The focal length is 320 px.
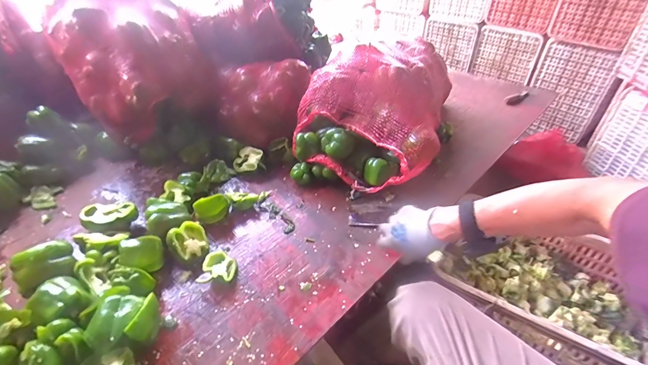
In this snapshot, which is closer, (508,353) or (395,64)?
(508,353)

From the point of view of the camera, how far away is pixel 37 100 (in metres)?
1.079

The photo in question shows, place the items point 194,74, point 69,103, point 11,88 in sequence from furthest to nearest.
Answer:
point 69,103 → point 11,88 → point 194,74

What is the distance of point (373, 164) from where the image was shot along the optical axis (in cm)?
89.2

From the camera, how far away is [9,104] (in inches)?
40.32

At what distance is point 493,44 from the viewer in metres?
1.835

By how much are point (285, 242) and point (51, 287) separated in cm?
43.7

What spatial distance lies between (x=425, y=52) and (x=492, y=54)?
102.4cm

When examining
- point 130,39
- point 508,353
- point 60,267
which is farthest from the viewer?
point 130,39

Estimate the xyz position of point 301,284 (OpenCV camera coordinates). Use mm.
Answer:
(-47, 210, 666)

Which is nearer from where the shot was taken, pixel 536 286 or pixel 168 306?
pixel 168 306

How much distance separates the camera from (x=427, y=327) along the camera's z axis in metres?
0.583

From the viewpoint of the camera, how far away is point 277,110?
3.255 ft

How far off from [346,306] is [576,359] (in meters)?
0.567

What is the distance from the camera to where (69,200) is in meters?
0.878

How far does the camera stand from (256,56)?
3.706ft

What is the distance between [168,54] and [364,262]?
745mm

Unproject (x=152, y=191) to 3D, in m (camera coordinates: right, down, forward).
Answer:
(-0.483, 0.026, 0.908)

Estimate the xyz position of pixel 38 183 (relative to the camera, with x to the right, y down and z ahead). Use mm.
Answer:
(-802, 2, 906)

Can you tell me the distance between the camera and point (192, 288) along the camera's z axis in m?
0.655

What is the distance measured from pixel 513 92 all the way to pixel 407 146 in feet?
3.574

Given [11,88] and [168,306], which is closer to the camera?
[168,306]

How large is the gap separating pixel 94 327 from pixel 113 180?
0.556 metres
